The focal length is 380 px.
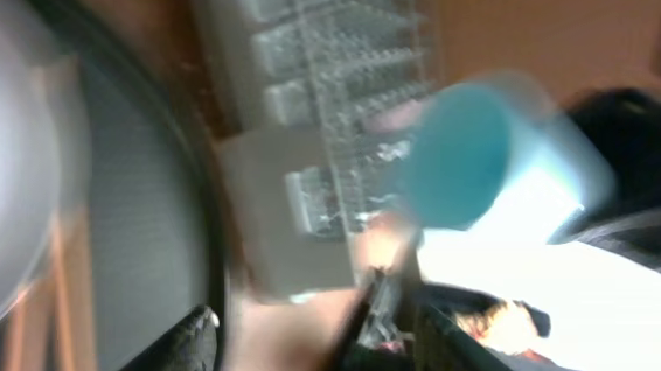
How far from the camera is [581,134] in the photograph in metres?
0.22

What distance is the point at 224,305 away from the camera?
291 mm

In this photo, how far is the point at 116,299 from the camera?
227 millimetres

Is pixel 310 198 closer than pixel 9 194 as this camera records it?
No

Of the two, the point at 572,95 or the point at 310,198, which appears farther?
the point at 572,95

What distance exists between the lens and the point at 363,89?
1.739ft

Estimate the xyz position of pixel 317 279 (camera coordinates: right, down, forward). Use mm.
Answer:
(-12, 83, 335)

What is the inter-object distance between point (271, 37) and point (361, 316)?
1.434 ft

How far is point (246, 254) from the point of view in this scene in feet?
1.15

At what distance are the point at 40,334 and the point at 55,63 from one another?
0.15 metres

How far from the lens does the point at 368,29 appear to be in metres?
0.52

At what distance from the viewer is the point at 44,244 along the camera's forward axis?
18.0cm

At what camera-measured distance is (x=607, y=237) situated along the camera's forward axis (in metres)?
0.20

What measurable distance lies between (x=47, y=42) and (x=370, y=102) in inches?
15.95

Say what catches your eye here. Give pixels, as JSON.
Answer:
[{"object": "cup", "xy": [470, 155]}]

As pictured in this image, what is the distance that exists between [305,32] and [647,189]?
0.741ft

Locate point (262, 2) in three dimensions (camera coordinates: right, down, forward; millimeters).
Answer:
(-52, -139, 289)

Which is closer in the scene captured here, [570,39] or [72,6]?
[72,6]
